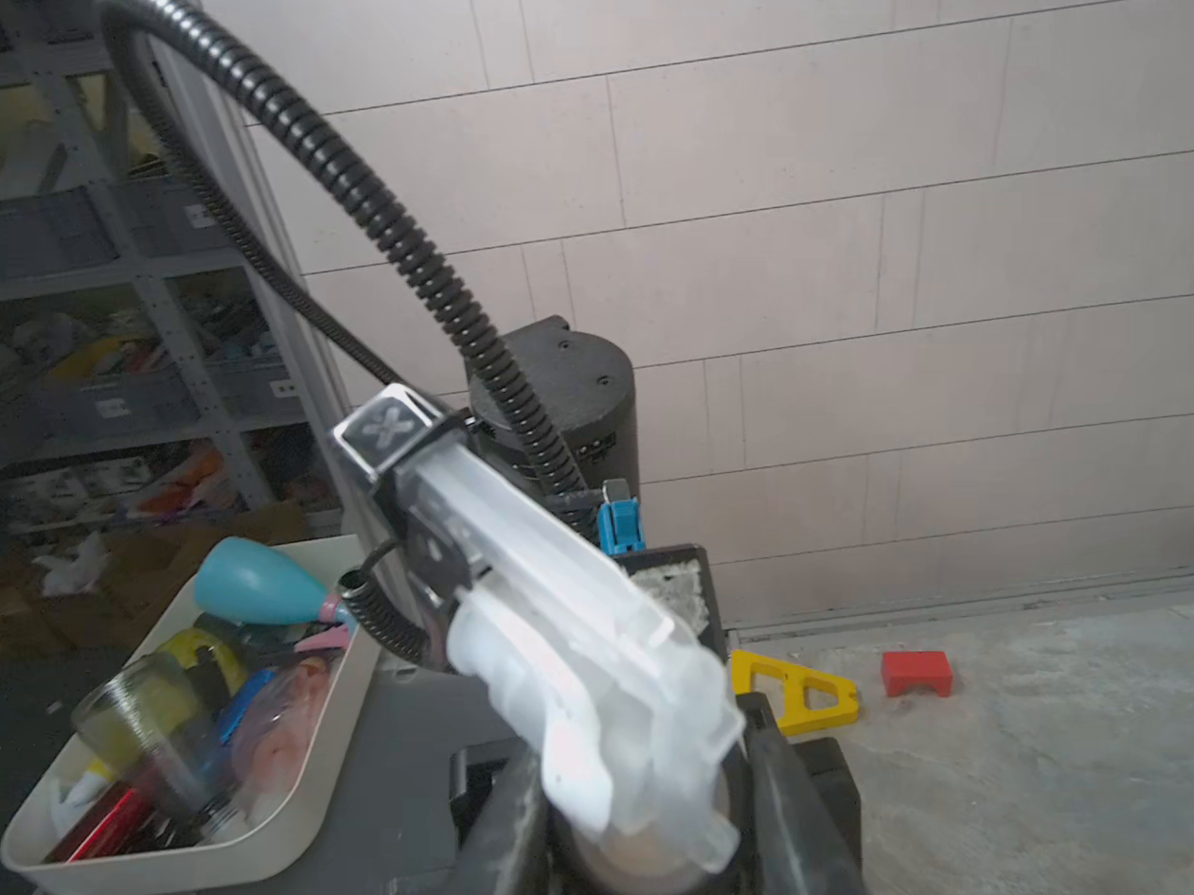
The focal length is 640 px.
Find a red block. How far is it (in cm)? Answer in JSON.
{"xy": [918, 675], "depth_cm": 62.7}
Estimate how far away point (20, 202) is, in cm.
158.4
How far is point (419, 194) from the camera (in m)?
0.559
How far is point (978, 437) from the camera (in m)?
0.684
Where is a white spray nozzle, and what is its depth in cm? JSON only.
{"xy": [592, 685], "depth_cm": 8.8}
